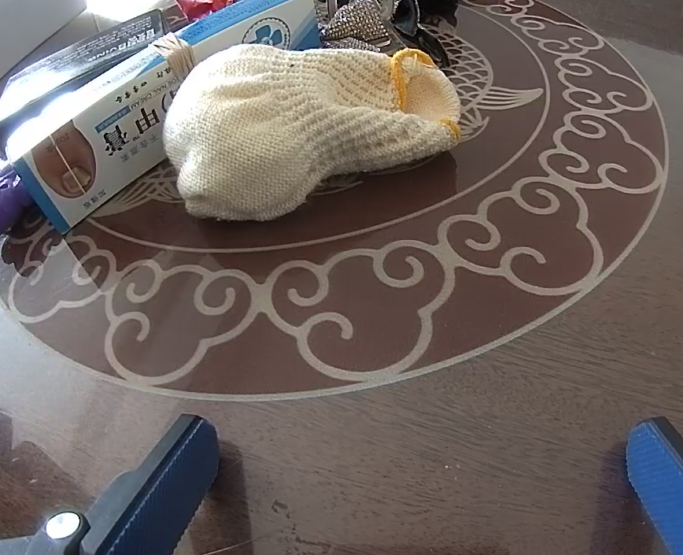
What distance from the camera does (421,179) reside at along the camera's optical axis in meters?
0.166

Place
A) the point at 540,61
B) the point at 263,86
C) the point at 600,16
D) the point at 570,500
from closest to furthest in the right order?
1. the point at 570,500
2. the point at 263,86
3. the point at 540,61
4. the point at 600,16

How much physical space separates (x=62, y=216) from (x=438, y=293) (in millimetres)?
143

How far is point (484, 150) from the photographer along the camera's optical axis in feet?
0.564

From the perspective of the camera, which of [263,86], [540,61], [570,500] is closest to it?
[570,500]

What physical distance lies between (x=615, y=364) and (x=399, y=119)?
0.100 m

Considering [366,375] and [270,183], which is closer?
[366,375]

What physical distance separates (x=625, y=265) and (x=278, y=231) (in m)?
0.113

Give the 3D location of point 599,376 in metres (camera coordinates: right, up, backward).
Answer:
(0.068, -0.027, -0.114)

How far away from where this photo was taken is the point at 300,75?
0.147 m

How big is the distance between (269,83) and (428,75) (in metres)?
0.057

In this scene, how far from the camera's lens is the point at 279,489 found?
11.0cm

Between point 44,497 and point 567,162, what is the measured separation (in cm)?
21.2

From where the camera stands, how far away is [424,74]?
0.521ft

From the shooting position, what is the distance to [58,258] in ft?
0.557

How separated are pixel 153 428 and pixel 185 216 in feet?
0.261

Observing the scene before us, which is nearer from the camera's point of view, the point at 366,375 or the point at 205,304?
the point at 366,375

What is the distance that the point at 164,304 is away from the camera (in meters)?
0.149

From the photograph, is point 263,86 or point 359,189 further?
point 359,189

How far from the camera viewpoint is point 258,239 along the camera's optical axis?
0.522 ft

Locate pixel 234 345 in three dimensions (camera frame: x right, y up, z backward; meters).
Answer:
(-0.031, -0.019, -0.136)

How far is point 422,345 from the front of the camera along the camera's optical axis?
0.128 m

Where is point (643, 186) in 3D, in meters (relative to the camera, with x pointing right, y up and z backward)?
(0.111, 0.035, -0.153)
